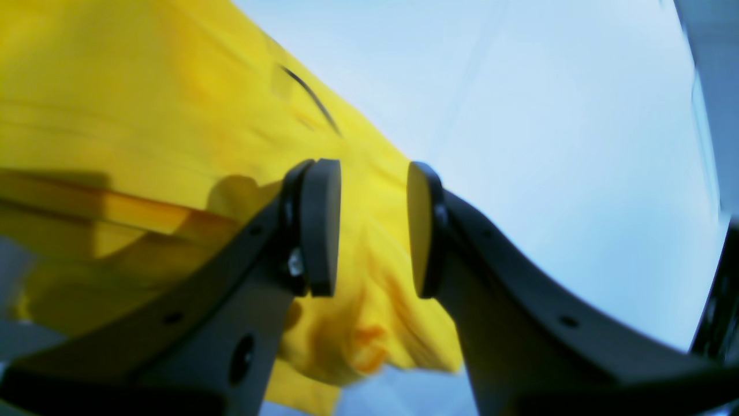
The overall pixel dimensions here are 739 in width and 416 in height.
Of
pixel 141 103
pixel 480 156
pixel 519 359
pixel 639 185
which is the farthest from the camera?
pixel 639 185

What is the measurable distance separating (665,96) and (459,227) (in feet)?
2.219

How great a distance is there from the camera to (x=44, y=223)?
0.144m

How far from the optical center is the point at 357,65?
22.2 cm

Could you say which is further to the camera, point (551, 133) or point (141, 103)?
point (551, 133)

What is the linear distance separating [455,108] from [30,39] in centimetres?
26.5

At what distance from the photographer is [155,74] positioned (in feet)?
0.509

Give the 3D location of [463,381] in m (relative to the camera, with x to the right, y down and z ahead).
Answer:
(0.104, 0.191, 0.350)

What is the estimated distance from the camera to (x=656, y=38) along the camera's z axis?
470mm

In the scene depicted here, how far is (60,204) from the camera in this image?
0.474ft

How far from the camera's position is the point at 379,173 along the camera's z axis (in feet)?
0.772

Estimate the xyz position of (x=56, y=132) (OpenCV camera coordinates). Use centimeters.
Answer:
(-14.0, -3.4, 13.9)

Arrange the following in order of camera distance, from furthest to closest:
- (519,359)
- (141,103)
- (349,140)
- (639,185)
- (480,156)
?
(639,185) → (480,156) → (349,140) → (141,103) → (519,359)

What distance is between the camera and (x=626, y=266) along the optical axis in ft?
1.796

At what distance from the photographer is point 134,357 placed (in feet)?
0.154

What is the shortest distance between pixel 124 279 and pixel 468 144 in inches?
10.70

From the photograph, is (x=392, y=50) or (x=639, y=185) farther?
(x=639, y=185)

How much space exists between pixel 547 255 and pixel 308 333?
32.0 centimetres

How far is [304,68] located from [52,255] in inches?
6.38

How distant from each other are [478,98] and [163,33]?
0.244 meters

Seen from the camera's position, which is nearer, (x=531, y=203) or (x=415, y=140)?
(x=415, y=140)

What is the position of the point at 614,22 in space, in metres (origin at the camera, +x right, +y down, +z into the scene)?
(0.310, -0.237, 0.397)

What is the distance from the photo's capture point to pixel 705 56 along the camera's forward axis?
0.565 meters
